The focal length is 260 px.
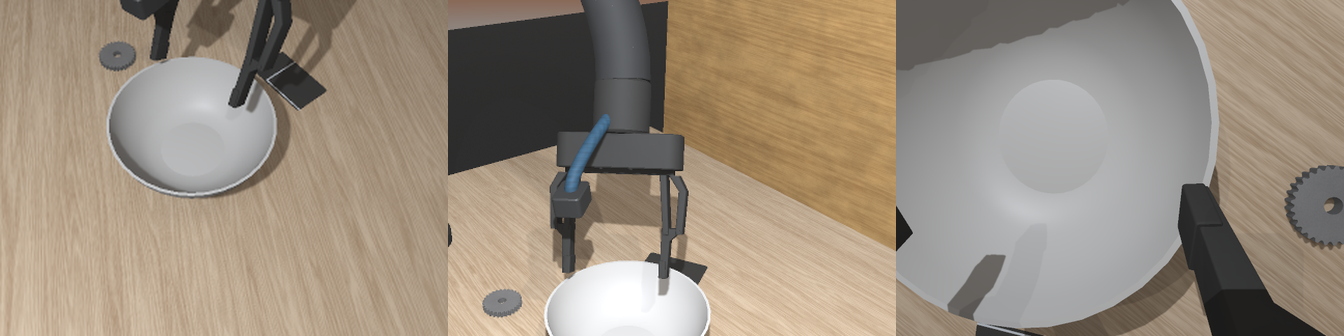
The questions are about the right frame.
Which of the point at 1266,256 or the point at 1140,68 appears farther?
the point at 1266,256

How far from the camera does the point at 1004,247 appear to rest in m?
0.157

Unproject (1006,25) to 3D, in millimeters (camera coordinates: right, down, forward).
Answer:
(-66, -83, 152)

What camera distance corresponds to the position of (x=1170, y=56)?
12.5 cm

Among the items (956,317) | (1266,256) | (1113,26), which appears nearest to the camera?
(1113,26)

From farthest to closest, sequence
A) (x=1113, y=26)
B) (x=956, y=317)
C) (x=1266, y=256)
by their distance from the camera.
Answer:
(x=956, y=317), (x=1266, y=256), (x=1113, y=26)

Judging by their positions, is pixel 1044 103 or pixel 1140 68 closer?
pixel 1140 68

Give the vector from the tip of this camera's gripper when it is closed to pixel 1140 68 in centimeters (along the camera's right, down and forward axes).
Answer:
(4.1, -7.1, 4.9)

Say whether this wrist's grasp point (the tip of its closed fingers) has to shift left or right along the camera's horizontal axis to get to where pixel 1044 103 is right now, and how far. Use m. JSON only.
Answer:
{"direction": "left", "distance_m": 0.020}

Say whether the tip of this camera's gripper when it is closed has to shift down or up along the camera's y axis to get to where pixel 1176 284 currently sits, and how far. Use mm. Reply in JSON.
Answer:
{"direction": "down", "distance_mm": 62}

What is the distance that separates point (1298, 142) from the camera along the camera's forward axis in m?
0.159

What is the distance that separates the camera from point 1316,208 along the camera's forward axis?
154mm

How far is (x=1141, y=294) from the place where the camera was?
0.576 ft

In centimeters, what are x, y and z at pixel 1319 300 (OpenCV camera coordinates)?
(12.5, 8.3, 16.4)

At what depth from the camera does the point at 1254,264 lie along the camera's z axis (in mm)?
167

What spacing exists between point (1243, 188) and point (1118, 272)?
9.5cm

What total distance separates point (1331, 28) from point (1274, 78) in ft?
0.136

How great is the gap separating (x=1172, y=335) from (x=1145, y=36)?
186mm

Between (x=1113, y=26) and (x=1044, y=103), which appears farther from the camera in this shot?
(x=1044, y=103)

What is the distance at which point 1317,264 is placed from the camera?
163 millimetres

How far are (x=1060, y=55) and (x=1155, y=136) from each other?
79 mm

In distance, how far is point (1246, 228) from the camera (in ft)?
0.544

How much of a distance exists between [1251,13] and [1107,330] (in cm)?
22.5

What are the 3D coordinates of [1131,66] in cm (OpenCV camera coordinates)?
(0.7, -5.7, 14.8)

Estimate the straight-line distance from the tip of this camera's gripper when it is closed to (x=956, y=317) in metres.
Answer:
0.162

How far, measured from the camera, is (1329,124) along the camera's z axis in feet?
0.515

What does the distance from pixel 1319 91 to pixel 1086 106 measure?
0.142 meters
